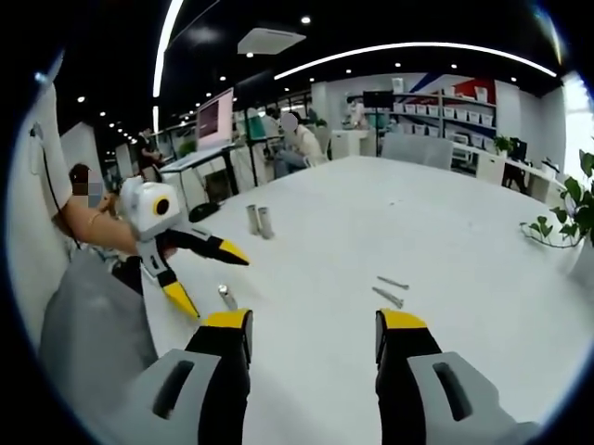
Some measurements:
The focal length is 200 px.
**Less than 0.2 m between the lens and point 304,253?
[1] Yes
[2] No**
[2] No

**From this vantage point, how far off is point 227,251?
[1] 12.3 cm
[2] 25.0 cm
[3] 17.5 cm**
[2] 25.0 cm

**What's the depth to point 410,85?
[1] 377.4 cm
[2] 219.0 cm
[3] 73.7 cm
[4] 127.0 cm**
[1] 377.4 cm

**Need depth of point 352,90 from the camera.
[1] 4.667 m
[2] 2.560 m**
[1] 4.667 m

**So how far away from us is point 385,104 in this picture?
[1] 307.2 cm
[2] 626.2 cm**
[1] 307.2 cm

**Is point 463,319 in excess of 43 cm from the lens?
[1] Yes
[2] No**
[2] No

